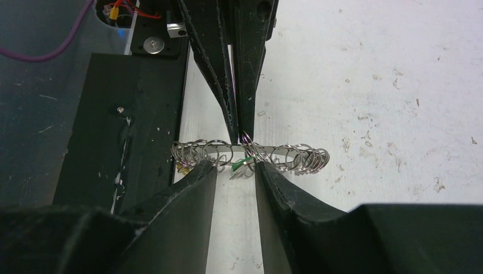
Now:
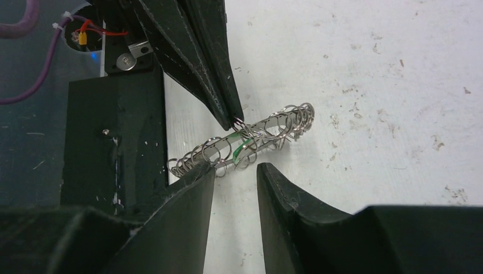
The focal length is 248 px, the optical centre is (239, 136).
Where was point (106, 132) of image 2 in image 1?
[121, 110]
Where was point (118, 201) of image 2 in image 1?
[119, 182]
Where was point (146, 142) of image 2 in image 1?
[158, 128]
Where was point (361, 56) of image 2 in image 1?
[381, 87]
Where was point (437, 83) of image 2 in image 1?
[448, 128]
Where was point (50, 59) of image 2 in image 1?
[77, 27]
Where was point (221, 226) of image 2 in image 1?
[219, 226]
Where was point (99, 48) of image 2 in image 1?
[128, 27]
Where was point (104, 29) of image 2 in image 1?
[137, 8]
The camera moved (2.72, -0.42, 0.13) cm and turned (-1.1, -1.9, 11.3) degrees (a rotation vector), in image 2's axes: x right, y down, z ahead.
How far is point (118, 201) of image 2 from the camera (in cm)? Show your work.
In image 1: (119, 182)
Lens distortion: small
Corrected for the turn = (119, 182) rotated by (1.1, 1.9, -11.3) degrees = (140, 198)
Disparity in x = 140 - 118 = 22 px
Pixels from centre = 140 - 239 = -99 px
Depth = (focal length * move right - pixels from centre * move ahead) / disparity = (248 * 2.72 - (-99) * 0.13) / 22 = (674.56 - (-12.87)) / 22 = 687.43 / 22 = 31.2 cm
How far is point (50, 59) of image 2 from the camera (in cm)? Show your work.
In image 1: (77, 27)
Lens distortion: small
Corrected for the turn = (77, 27) rotated by (1.1, 1.9, -11.3) degrees = (69, 56)
Disparity in x = 69 - 50 = 19 px
Pixels from centre = 69 - 239 = -170 px
Depth = (focal length * move right - pixels from centre * move ahead) / disparity = (248 * 2.72 - (-170) * 0.13) / 19 = (674.56 - (-22.1)) / 19 = 696.66 / 19 = 36.7 cm
